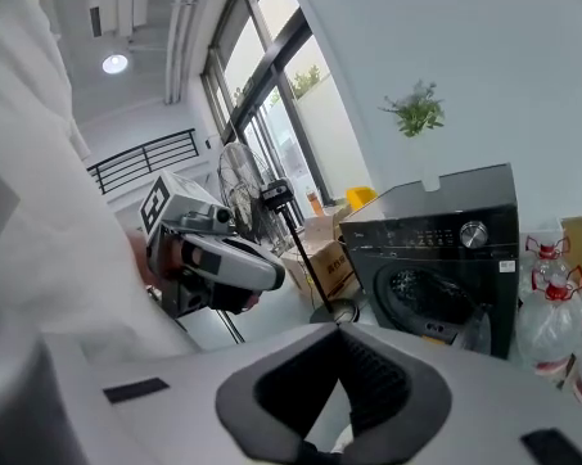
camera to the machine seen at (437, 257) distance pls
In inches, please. 16.6 in
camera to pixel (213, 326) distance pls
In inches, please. 89.8 in
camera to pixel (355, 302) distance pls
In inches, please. 57.7 in
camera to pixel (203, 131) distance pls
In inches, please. 164.7 in
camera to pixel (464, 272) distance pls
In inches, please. 14.5 in
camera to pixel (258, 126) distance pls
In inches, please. 114.2 in
